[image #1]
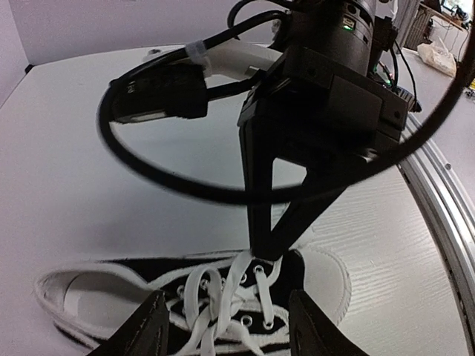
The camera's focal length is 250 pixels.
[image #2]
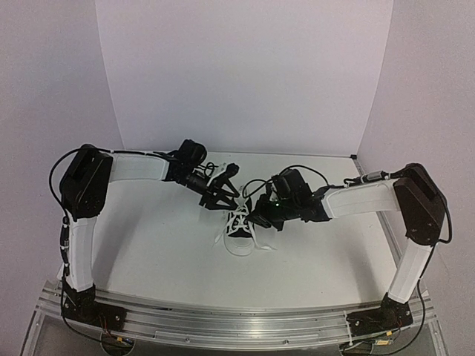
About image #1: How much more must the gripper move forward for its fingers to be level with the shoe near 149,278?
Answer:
about 4.0 centimeters
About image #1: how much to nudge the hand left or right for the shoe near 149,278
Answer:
5.0 centimeters left
